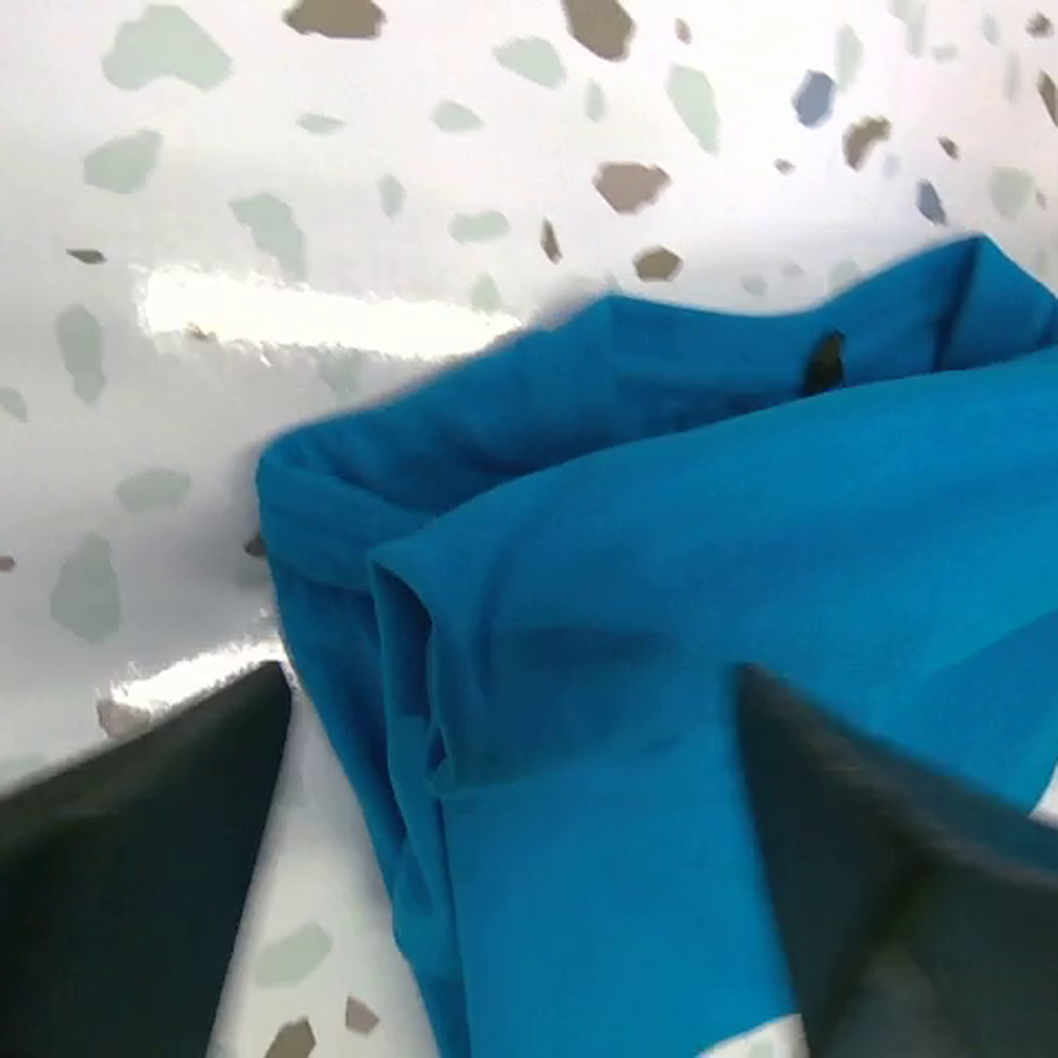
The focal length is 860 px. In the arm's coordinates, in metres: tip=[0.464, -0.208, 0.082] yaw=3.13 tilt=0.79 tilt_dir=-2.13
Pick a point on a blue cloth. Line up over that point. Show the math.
Blue cloth: at (530, 556)
Spot straight below the gripper: (493, 666)
Offset right in the picture ≈ 0.008 m
Offset up in the picture ≈ 0.019 m
Picture right, in the arm's axes = (cos(yaw), sin(yaw)) = (cos(3.13), sin(3.13)) = (-1.000, 0.012)
Picture up, in the arm's axes = (-sin(yaw), cos(yaw)) = (-0.012, -1.000)
Move = offset right × picture right + offset up × picture up = 0.008 × (-1.000, 0.012) + 0.019 × (-0.012, -1.000) = (-0.008, -0.019) m
Goal = tip + move = (0.464, -0.208) + (-0.008, -0.019) = (0.456, -0.227) m
Distance to move = √((-0.008)² + (-0.019)²) = 0.021 m
Already lined up (within 0.02 m)? 0.021 ≥ 0.02, so no
